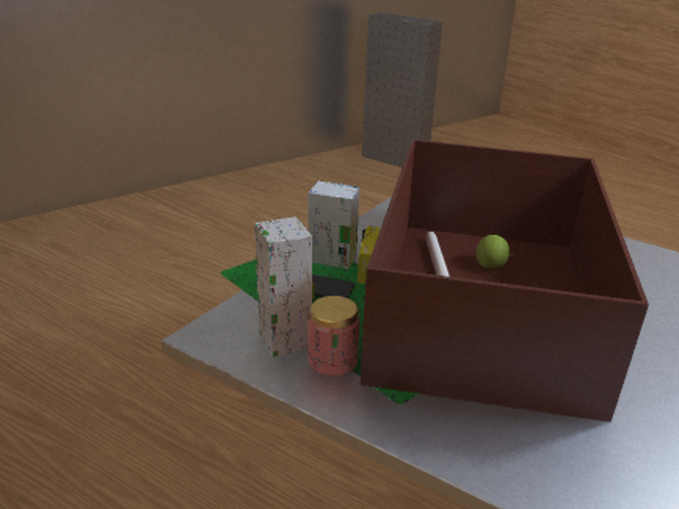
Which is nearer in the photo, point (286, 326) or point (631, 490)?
point (631, 490)

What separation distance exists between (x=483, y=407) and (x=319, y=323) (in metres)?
0.293

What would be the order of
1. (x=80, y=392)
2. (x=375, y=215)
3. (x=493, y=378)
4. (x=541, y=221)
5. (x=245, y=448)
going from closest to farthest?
(x=493, y=378)
(x=541, y=221)
(x=375, y=215)
(x=245, y=448)
(x=80, y=392)

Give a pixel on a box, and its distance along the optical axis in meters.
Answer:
[284,284], 1.049 meters

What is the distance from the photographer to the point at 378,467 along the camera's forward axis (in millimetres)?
1965

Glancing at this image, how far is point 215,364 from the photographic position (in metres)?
1.091

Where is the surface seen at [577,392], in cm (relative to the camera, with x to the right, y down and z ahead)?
(36.6, 21.2, 96.9)

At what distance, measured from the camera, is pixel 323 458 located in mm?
1997

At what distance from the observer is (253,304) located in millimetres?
1252

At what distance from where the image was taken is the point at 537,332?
3.067 ft

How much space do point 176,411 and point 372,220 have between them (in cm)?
104.2

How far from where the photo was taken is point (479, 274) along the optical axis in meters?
1.367

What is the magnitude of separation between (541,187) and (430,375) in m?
0.630

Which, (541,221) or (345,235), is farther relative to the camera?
(541,221)

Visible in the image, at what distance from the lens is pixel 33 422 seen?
211.7 centimetres

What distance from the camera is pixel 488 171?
1449mm

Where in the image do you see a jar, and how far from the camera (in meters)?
[333, 335], 1.023 meters

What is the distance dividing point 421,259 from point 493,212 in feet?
0.721

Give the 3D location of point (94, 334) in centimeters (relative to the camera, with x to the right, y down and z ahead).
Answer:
(-93.5, 30.8, 253.6)
